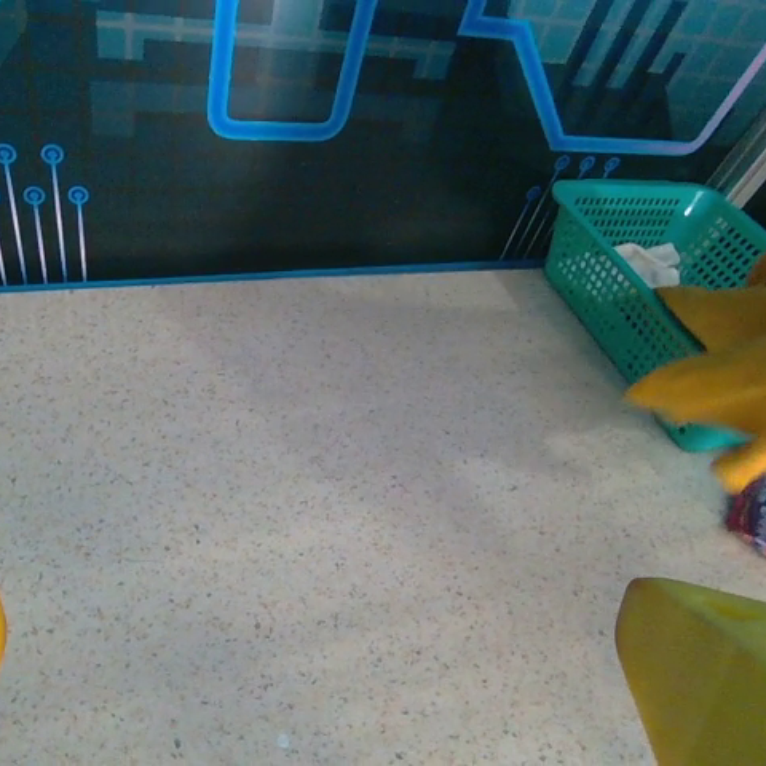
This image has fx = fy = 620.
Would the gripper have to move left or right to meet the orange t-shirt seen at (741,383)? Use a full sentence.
To grasp the orange t-shirt seen at (741,383), the jaws have to slide right.
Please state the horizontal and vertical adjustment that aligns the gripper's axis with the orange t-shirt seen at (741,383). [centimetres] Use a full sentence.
In the tool frame, pointing the fingers straight at the orange t-shirt seen at (741,383) calls for a shift of 29.4 centimetres right and 11.8 centimetres down.
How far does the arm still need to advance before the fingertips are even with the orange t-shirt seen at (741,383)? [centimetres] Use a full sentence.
Counting only the direction the gripper points, the orange t-shirt seen at (741,383) is ahead of the jaw tips by 30.9 centimetres.
